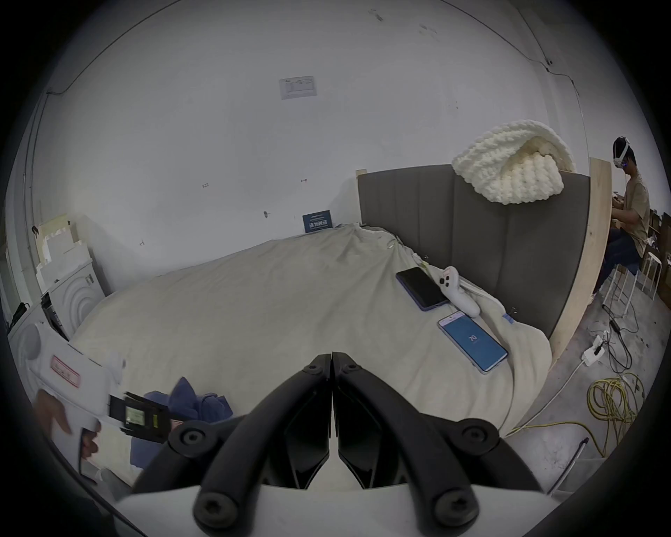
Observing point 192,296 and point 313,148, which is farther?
point 313,148

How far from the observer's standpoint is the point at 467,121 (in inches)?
45.82

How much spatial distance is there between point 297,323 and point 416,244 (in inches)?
18.34

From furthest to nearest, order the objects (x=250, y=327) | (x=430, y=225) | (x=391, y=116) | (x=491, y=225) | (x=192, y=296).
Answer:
(x=391, y=116) → (x=192, y=296) → (x=430, y=225) → (x=250, y=327) → (x=491, y=225)

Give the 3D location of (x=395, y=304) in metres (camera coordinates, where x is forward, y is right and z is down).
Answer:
(0.449, 0.139, 0.083)

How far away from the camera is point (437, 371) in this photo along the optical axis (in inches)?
10.69

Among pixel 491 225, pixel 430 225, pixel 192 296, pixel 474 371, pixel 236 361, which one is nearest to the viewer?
pixel 474 371

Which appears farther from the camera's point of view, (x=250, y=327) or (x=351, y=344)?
(x=250, y=327)

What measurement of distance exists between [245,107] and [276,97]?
19.5cm

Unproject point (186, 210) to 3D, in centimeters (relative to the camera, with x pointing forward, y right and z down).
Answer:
(99.7, -94.7, -36.9)

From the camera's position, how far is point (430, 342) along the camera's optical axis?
0.331 m

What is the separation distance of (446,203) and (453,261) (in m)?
0.153

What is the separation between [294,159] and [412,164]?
0.821 m

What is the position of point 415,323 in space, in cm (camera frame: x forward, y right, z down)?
(38.4, 16.6, 11.4)

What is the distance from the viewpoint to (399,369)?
295mm

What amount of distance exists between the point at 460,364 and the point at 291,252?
0.796m

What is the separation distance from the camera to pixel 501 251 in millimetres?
308

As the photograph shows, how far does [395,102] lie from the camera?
102.4cm

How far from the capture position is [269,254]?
3.092ft

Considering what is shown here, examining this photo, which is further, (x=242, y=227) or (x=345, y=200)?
(x=345, y=200)

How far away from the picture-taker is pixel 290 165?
1.073m

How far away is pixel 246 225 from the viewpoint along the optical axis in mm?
1140

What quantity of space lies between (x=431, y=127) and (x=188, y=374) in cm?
187.1
